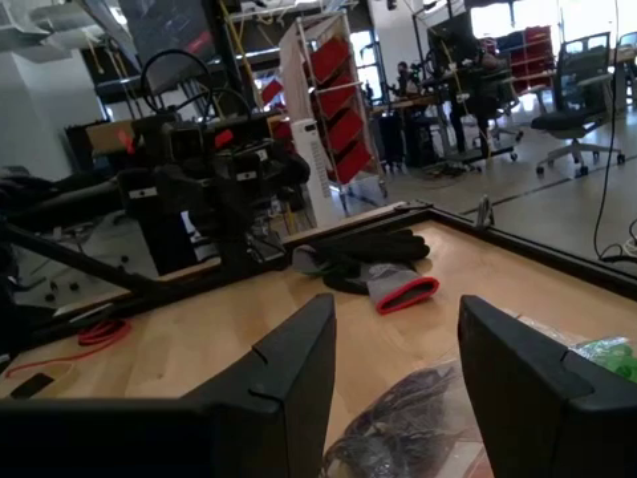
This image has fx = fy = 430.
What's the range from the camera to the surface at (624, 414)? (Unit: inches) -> 2 inches
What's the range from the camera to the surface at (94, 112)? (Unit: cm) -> 528 centimeters
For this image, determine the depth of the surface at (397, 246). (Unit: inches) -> 25 inches
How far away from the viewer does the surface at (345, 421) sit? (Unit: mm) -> 354 millimeters
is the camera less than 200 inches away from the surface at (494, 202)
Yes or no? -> Yes
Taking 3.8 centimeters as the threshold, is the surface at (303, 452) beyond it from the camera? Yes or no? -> Yes
